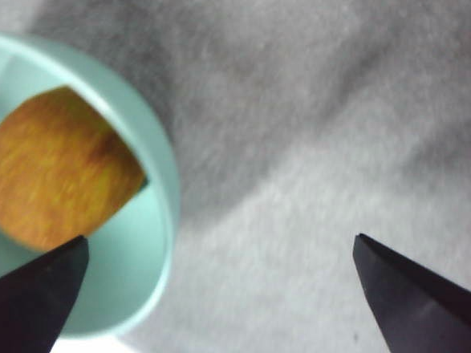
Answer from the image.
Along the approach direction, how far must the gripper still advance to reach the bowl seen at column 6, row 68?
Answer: About 49 mm
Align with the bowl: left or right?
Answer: Left
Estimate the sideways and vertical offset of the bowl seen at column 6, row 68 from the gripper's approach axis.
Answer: 89 mm left, 53 mm up
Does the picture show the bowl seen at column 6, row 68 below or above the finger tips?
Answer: Above
